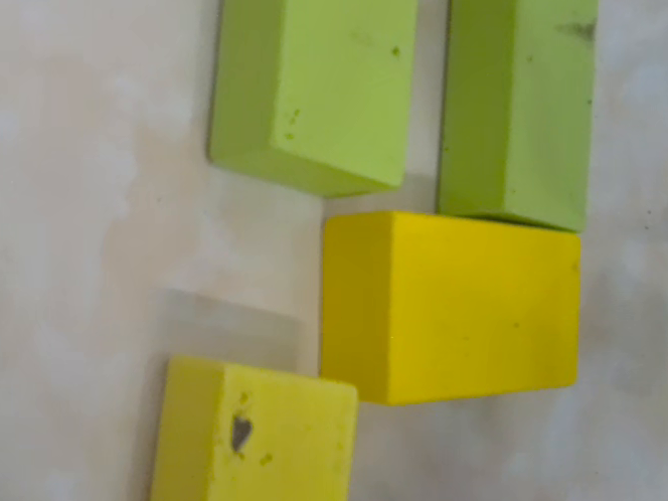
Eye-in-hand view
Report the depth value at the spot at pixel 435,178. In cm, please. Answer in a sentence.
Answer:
The camera sees the spot at pixel 435,178 at a depth of 15.2 cm.
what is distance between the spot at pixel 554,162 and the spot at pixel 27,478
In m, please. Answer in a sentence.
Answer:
The real-world distance between the spot at pixel 554,162 and the spot at pixel 27,478 is approximately 0.117 m.
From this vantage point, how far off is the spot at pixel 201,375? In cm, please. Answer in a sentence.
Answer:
Looking through the camera, the spot at pixel 201,375 is about 9.2 cm away.
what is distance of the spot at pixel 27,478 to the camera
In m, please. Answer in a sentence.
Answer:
Relative to the camera, the spot at pixel 27,478 sits at a depth of 0.083 m.
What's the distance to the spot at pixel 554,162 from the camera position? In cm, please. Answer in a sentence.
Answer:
In this image, the depth of the spot at pixel 554,162 is roughly 15.6 cm.
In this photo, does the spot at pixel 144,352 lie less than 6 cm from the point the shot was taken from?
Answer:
No
